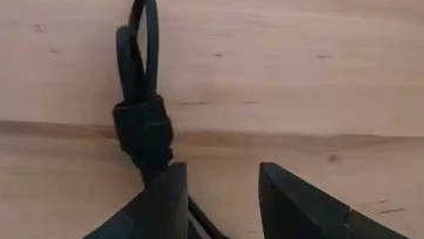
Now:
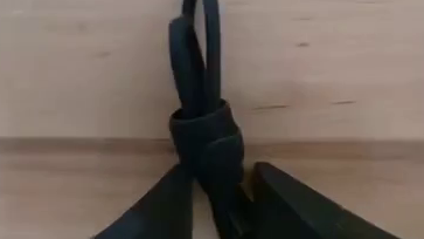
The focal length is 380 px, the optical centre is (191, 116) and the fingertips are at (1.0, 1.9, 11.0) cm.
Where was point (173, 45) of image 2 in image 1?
[119, 47]
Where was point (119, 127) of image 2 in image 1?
[61, 113]
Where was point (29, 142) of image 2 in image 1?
out of view
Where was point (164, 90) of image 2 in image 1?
[106, 85]
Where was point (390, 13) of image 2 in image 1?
[284, 32]
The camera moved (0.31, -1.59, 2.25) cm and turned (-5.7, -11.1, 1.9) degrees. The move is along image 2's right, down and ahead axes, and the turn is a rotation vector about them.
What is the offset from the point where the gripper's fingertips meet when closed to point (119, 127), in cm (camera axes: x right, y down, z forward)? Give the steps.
In image 1: (61, 113)
Lens distortion: small
With the camera's turn undone = (61, 113) rotated by (5.7, 11.1, -1.9) degrees = (138, 79)
Parallax in y = 79 - 127 = -48 px
Pixels from centre = 79 - 116 = -37 px
Depth = (focal length * move down - pixels from centre * move ahead) / parallax = (380 * (-1.59) - (-37) * 2.25) / (-48) = (-604.2 - (-83.25)) / (-48) = -520.95 / (-48) = 10.9 cm
Right of the camera = (x - centre x) * depth / focal length = (119 - 191) * 10.9 / 380 = -2.1 cm
Down from the camera = (y - centre y) * depth / focal length = (127 - 116) * 10.9 / 380 = 0.3 cm
Offset = (right, down, depth) - fingertips = (-2.1, 0.3, 10.9) - (1.0, 1.9, 11.0) = (-3.1, -1.6, -0.1) cm
Would closing now pinch that exact spot? maybe
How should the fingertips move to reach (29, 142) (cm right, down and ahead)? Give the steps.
In image 1: out of view, so can't triangulate
Depth by eye ~ 11.1 cm
Right of the camera = (x - centre x) * depth / focal length = (29 - 191) * 11.1 / 380 = -4.7 cm
Down from the camera = (y - centre y) * depth / focal length = (142 - 116) * 11.1 / 380 = 0.8 cm
Offset = (right, down, depth) - fingertips = (-4.7, 0.8, 11.1) - (1.0, 1.9, 11.0) = (-5.7, -1.1, 0.1) cm
Would closing now pinch that exact spot? no
